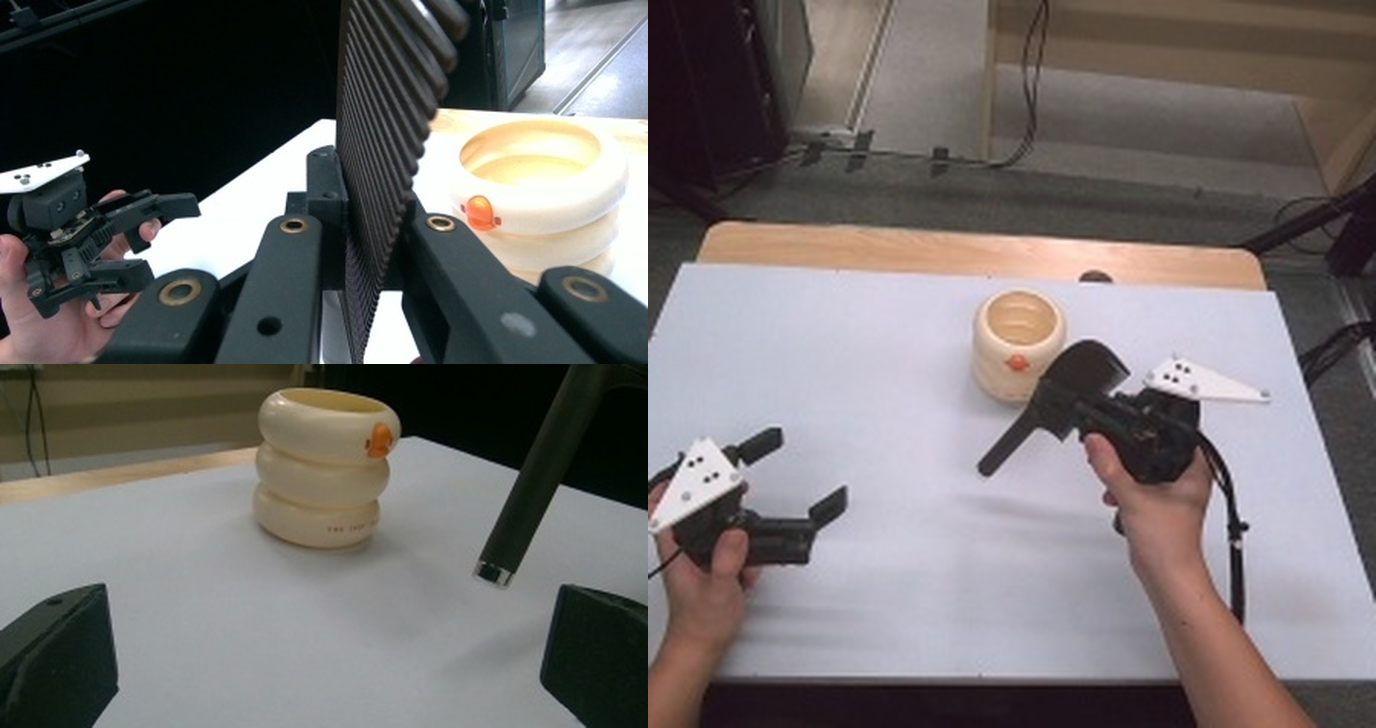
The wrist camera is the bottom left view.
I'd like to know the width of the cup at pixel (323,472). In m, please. Looks like 0.096 m.
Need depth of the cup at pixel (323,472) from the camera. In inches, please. Depth: 11.6 in.
